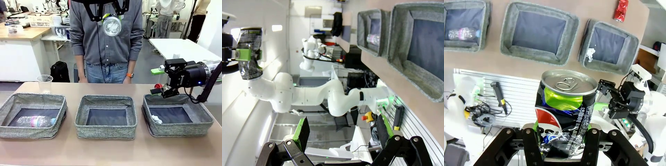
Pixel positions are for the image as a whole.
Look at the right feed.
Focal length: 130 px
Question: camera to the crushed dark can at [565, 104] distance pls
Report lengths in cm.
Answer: Depth: 9.8 centimetres.

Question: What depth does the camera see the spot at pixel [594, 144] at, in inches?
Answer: Its depth is about 3.6 inches.

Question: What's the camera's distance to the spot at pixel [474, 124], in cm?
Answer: Close to 87.3 centimetres.

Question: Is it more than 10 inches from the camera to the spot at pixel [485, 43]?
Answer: yes

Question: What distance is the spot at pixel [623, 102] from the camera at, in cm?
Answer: Somewhere near 32.2 centimetres.

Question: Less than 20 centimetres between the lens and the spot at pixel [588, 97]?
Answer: yes

